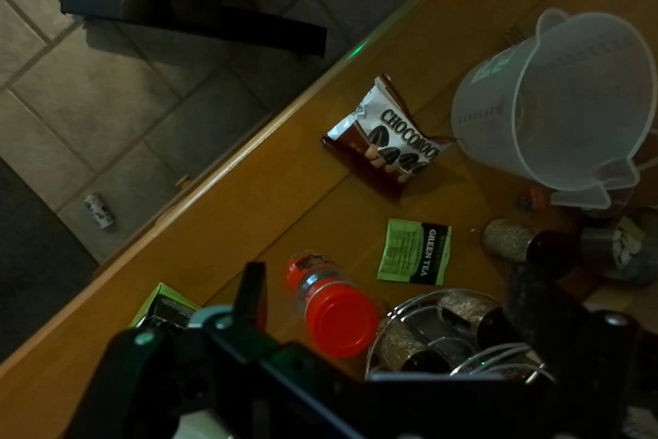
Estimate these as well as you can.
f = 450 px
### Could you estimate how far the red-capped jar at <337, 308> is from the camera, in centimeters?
33.2 cm

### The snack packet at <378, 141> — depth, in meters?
0.419 m

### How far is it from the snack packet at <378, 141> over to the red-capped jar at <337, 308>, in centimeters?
17.1 cm

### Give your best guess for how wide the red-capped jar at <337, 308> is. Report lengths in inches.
2.0 in

